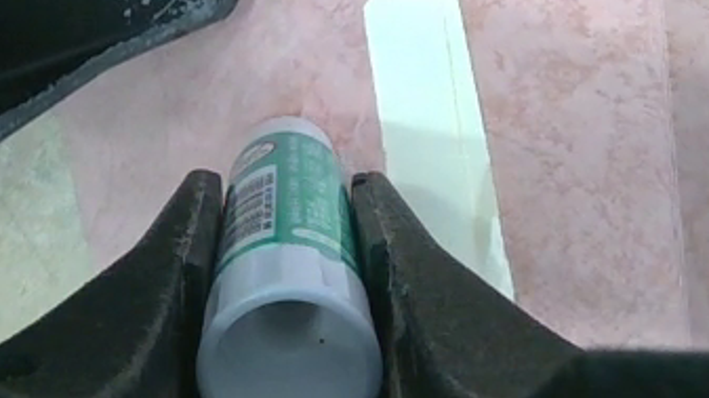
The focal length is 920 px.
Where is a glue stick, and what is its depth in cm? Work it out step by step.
Location: (291, 350)
Edges: (209, 301), (357, 271)
Apparent size = sqrt((357 - 209)^2 + (301 - 271)^2) = 151 px
True size ≈ 1.8 cm
Depth = focal length * true size / apparent size = 920 * 1.8 / 151 = 11.0 cm
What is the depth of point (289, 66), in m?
0.16
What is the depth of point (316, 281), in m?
0.10
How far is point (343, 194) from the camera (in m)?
0.14
